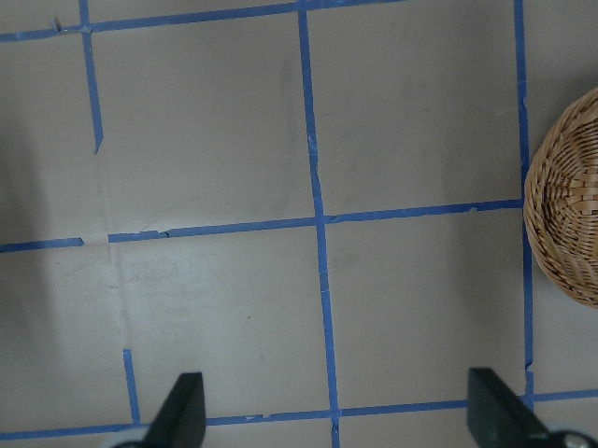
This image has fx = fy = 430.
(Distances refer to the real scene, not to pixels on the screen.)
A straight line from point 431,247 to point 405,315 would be 8.6cm long.
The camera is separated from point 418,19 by 47.4cm.
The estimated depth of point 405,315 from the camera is 51.6cm.
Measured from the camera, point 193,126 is 49.3cm away.
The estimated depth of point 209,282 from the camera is 51.6cm.
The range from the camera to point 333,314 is 51.8cm.
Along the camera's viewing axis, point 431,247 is 50.5cm out.
